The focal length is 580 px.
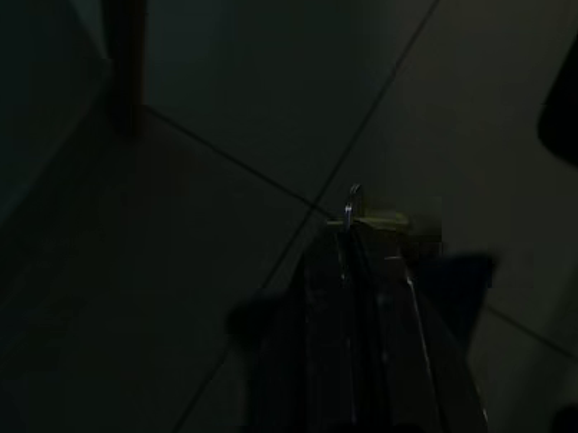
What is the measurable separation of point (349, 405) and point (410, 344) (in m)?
0.01

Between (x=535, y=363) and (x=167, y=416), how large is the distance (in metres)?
0.44

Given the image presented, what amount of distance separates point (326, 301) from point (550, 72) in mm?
810

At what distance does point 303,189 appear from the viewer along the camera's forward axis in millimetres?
740

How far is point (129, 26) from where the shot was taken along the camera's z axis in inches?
23.33

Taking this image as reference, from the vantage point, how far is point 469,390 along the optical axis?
0.243 feet

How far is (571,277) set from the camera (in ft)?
2.33

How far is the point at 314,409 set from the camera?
2.87 inches

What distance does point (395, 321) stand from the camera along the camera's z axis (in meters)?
0.08

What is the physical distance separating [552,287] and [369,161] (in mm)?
276

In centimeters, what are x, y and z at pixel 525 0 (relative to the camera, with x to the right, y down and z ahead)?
(34.6, -31.5, 80.4)

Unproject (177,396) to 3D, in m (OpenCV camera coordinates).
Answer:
(-0.132, 0.213, 0.700)

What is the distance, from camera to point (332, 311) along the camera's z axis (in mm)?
84

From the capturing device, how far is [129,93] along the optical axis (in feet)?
2.28

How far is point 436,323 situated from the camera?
0.08 metres

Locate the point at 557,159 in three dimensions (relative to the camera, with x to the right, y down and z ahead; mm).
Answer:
(357, -75, 747)

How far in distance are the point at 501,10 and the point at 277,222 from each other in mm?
448
